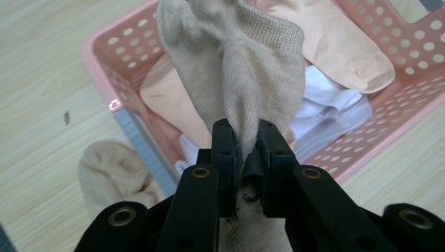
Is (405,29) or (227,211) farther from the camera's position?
(405,29)

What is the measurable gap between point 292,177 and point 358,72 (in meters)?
0.253

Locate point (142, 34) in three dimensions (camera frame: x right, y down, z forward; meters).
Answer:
(-0.075, -0.085, 0.212)

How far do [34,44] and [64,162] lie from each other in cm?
14.2

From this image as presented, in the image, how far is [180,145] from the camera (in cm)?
24.8

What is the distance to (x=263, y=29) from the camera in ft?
0.394

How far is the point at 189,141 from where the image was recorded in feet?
0.804

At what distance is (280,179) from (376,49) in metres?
0.280

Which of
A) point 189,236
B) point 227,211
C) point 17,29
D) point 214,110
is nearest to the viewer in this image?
point 189,236

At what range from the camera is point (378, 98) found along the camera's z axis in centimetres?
27.0

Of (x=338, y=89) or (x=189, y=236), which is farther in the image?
(x=338, y=89)

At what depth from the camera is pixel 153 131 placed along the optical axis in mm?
212

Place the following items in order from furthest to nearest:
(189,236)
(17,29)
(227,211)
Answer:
(17,29) > (227,211) > (189,236)

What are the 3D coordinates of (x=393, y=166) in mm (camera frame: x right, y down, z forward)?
(203, 48, 269)

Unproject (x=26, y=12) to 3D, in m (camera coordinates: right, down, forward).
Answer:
(-0.230, -0.134, 0.266)

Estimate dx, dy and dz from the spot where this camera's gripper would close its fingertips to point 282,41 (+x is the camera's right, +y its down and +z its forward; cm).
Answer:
(2.2, -5.2, 0.7)

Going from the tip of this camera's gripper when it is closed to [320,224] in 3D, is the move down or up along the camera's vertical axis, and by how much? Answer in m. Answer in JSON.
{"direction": "down", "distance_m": 0.016}

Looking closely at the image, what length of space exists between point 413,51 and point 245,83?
0.253 meters

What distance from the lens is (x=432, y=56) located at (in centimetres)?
23.4

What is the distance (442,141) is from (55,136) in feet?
1.491

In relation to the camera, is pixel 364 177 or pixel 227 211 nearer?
pixel 227 211

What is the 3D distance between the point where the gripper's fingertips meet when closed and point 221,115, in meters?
0.020

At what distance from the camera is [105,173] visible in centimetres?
24.8

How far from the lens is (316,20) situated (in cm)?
28.0

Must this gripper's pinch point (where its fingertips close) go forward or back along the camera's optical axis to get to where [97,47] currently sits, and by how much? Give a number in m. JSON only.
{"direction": "forward", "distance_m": 0.073}

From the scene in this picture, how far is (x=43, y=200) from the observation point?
0.241 m

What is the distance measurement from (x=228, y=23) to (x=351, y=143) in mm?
171
